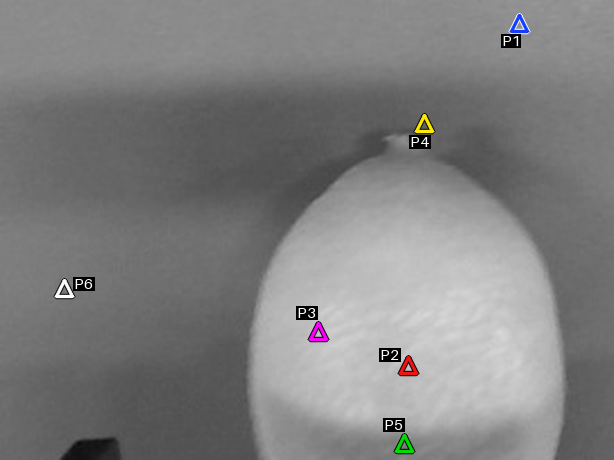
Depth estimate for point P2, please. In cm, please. around 16.2 cm
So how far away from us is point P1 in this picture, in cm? around 18.9 cm
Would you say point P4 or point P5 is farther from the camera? point P4
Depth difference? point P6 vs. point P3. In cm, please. around 5.5 cm
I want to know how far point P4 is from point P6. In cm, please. around 9.6 cm
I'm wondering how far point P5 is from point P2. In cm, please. around 1.5 cm
